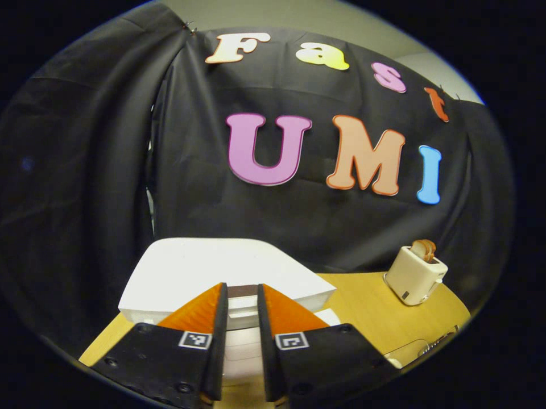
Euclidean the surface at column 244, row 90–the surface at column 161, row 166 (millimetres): 458
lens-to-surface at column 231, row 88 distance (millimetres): 572
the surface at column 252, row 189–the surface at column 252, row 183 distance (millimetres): 24
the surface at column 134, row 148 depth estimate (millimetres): 454
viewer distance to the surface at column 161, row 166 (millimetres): 549
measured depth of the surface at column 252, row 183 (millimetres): 656
